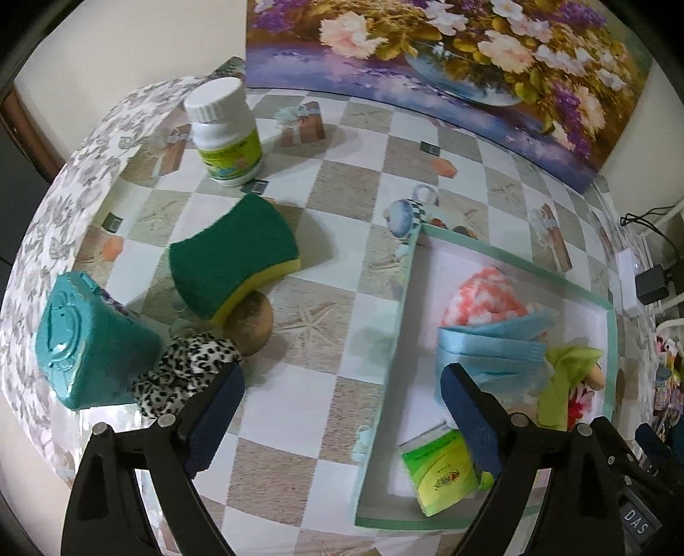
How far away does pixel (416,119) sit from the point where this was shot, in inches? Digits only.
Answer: 11.1
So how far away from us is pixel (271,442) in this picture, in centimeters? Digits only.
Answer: 16.6
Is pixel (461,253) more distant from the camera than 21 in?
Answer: no
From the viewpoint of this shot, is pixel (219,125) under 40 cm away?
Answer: yes
